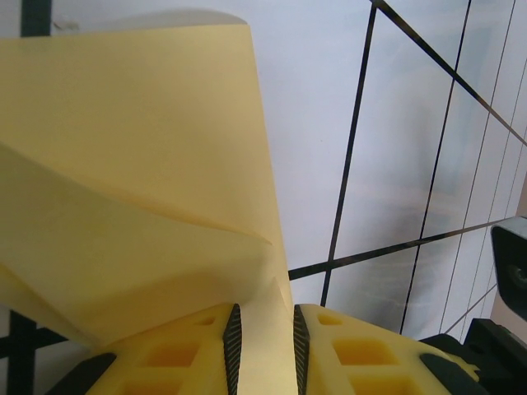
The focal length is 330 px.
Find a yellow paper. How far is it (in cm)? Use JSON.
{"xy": [140, 222], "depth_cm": 6.9}
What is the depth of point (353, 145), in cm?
12.5
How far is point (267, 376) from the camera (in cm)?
10.9
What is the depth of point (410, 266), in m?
0.197
